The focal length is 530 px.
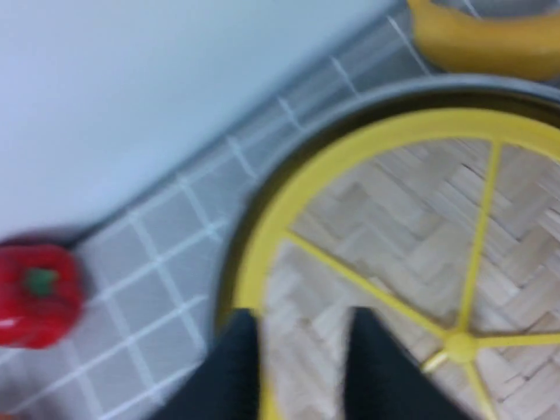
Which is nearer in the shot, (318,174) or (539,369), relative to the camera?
(539,369)

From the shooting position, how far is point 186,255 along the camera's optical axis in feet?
1.297

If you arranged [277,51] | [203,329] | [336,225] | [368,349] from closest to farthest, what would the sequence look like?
[368,349], [336,225], [277,51], [203,329]

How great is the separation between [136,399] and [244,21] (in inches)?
10.84

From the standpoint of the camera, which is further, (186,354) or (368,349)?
(186,354)

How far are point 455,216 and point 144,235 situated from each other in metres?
0.243

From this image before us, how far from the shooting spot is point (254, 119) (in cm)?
39.5

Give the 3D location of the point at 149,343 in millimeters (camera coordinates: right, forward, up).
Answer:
(-97, 393, -99)

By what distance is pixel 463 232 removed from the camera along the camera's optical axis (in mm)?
253

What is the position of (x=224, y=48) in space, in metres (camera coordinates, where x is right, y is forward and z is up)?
(-0.030, 0.292, 0.089)

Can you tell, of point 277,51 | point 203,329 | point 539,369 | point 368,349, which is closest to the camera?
point 368,349

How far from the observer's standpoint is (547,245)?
245mm

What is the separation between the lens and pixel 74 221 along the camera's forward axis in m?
0.367

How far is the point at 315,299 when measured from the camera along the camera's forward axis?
273 mm

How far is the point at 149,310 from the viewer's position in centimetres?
39.7

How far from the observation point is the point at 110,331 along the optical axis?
0.403m

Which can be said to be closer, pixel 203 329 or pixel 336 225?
pixel 336 225

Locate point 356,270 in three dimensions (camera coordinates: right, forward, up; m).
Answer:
(0.039, 0.267, -0.031)

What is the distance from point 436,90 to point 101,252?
0.276 meters

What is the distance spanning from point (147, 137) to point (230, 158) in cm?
8.7

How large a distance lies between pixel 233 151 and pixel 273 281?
0.473ft

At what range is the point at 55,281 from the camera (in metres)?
0.375

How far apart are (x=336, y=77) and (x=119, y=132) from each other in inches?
6.60
